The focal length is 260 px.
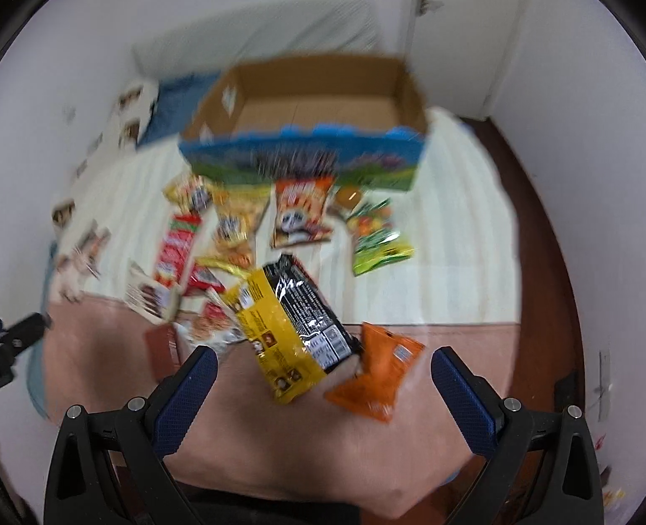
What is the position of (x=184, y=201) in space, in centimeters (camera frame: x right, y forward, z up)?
(-23.0, 38.2, 10.3)

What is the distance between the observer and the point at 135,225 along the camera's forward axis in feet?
1.27

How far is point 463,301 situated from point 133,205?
58.8cm

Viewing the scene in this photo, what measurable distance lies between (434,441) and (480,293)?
0.21 metres

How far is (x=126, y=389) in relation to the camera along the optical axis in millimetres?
303

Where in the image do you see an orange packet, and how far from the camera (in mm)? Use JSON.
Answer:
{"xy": [377, 373], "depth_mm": 291}

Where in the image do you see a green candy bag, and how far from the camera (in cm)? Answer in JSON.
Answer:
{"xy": [377, 236], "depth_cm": 34.4}

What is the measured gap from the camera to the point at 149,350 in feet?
1.04

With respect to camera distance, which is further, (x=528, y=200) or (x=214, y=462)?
(x=528, y=200)

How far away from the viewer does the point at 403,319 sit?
31.2cm

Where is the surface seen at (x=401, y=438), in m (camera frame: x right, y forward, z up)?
(0.104, 0.271, -0.228)

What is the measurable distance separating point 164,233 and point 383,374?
0.40m

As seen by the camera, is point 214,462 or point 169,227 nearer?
point 214,462

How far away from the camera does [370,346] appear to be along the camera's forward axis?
30.0 centimetres

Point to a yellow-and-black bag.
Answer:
(290, 325)

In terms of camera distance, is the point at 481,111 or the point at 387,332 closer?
the point at 387,332

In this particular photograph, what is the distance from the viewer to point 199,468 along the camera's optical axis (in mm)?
266

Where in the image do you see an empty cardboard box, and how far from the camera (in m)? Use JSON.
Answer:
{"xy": [320, 109], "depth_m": 0.440}

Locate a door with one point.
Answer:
(459, 43)

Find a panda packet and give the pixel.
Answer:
[299,213]

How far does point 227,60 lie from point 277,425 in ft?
5.65

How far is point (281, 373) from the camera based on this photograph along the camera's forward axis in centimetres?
29.8

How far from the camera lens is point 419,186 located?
14.87 inches
